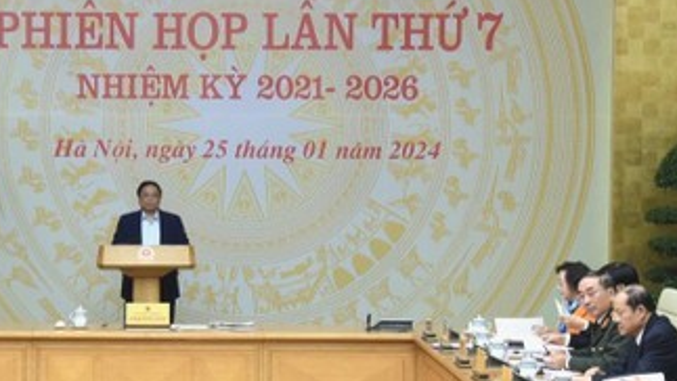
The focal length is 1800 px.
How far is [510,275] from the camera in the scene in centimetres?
1309

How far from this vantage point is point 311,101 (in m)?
13.0

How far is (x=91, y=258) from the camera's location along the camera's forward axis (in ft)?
42.2

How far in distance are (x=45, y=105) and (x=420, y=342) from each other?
12.5ft

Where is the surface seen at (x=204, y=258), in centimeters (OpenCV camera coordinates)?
(-96, 49, 1287)

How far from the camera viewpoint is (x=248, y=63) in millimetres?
12929

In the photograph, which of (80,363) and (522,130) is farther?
(522,130)

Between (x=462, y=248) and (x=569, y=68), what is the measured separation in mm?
1493

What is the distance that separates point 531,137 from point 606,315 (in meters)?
3.42

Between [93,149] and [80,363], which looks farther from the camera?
[93,149]

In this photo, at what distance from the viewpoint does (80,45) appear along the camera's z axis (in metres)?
12.8

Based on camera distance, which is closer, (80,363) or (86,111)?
(80,363)

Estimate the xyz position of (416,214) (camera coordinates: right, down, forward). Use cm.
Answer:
(55, 17, 1306)

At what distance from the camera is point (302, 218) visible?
1296 cm

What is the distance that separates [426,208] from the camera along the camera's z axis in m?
13.1

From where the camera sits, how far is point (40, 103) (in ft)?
42.0

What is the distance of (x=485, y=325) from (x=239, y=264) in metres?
3.30

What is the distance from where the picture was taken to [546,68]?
13.1 metres

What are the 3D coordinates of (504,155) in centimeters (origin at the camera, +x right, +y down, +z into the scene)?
(118, -25, 1308)

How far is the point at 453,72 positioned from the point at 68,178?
113 inches

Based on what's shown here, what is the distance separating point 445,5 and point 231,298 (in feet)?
8.52
